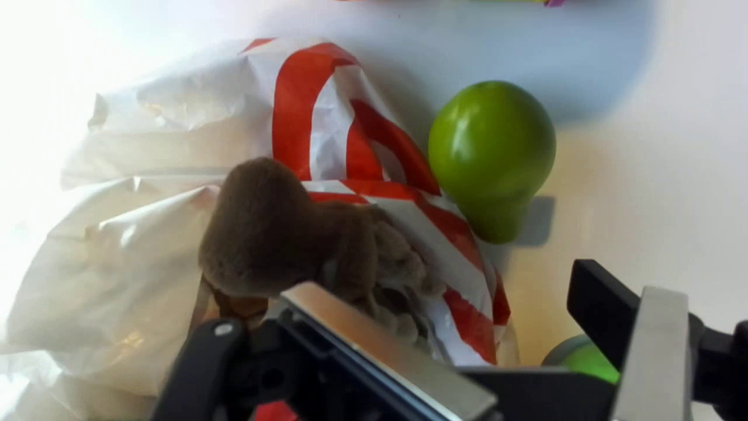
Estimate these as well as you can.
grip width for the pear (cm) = 6.7
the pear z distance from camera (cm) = 21.1
